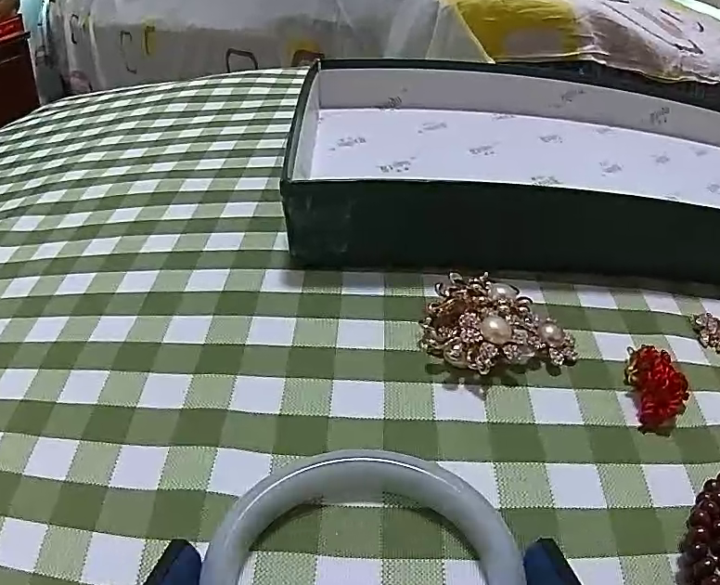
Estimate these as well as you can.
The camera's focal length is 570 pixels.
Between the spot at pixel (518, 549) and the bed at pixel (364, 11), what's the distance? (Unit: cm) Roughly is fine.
64 cm
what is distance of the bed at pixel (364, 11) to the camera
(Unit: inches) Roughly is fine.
25 in
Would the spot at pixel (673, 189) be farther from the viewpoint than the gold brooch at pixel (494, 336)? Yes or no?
yes
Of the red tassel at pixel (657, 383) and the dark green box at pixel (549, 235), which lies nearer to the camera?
the red tassel
